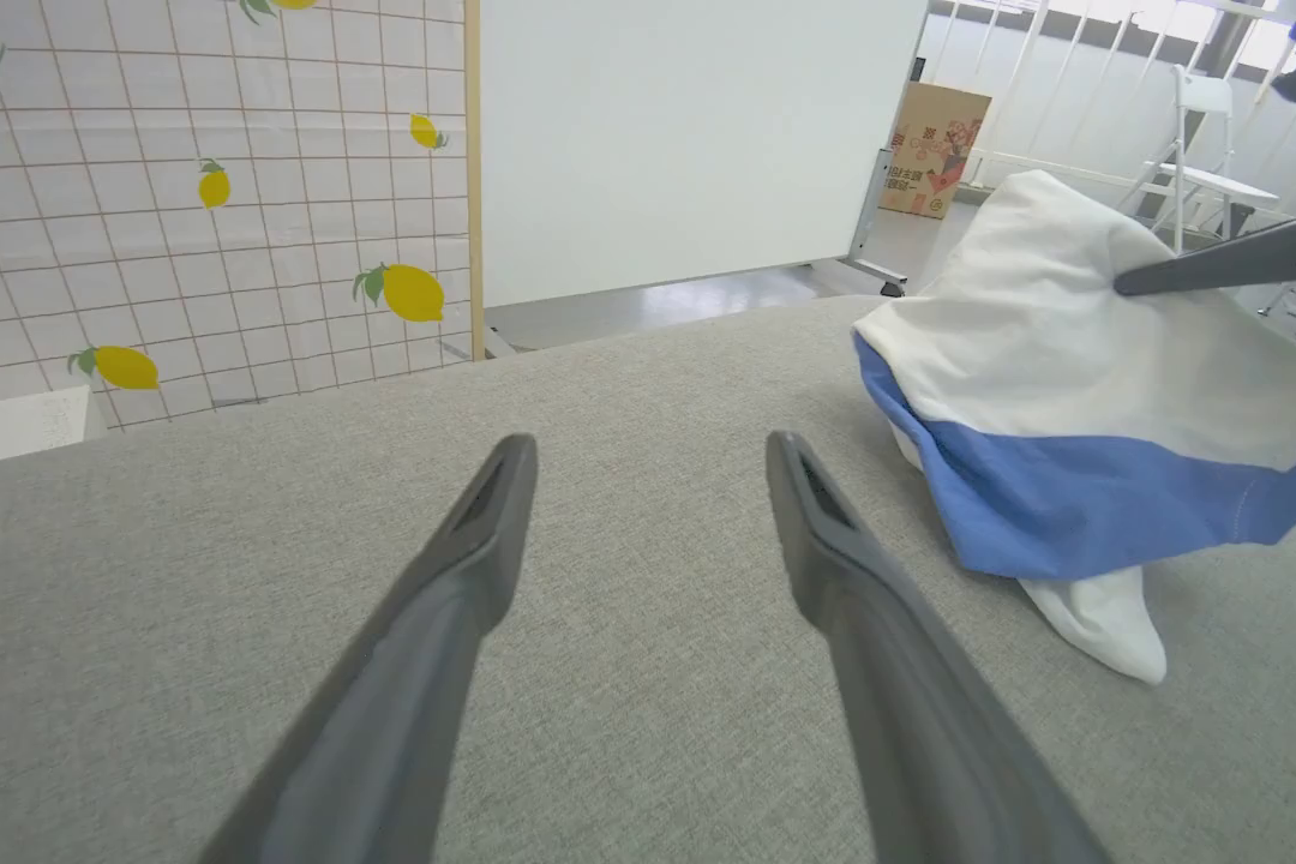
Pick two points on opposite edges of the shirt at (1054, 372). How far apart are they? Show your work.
Real size ≈ 17.6 cm
Edges: (945, 262), (1224, 545)
Apparent size = √((1224 - 945)² + (545 - 262)²) = 397 px
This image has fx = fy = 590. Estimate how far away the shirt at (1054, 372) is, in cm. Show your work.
Depth = focal length × real size / apparent size = 590 × 17.6 / 397 = 26.2 cm
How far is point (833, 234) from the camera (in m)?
1.548
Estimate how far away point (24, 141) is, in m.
0.518
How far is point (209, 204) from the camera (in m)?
0.628
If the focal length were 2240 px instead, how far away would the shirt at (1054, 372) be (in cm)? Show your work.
Depth = focal length × real size / apparent size = 2240 × 17.6 / 397 = 99.3 cm
